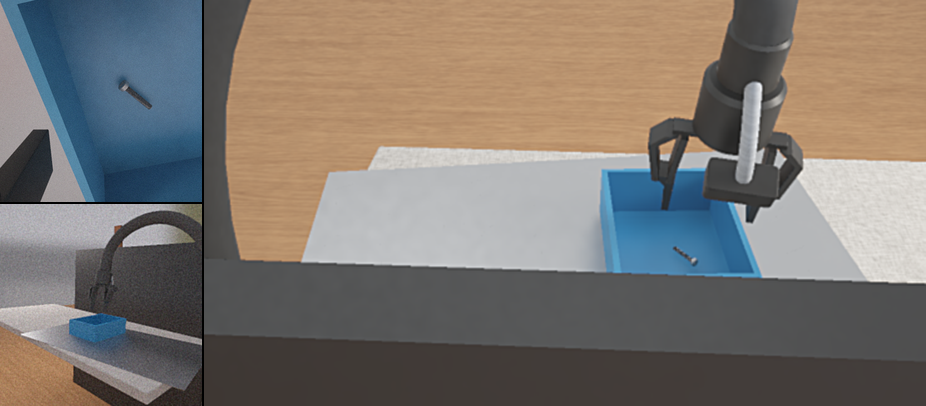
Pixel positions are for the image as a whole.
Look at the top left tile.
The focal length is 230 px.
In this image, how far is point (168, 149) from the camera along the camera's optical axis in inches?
9.36

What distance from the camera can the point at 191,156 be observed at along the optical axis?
24.4 centimetres

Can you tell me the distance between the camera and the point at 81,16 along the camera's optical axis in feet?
0.55

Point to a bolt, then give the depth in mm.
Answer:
[133,94], 194 mm

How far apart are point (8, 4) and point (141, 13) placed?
3.74 inches

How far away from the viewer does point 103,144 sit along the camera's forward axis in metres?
0.23

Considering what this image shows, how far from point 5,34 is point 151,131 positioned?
151 mm

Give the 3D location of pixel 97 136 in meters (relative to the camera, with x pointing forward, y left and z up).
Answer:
(0.226, 0.003, -0.034)

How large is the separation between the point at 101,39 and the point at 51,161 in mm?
100

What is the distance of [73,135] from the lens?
0.16 metres

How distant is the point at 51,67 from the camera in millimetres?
139

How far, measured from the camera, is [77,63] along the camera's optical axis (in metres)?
0.19

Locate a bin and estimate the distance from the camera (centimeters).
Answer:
(172, 70), 19.0 centimeters

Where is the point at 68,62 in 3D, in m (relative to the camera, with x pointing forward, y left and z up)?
(0.185, 0.026, 0.030)

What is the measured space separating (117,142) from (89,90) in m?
0.07

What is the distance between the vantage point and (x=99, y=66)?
7.38 inches
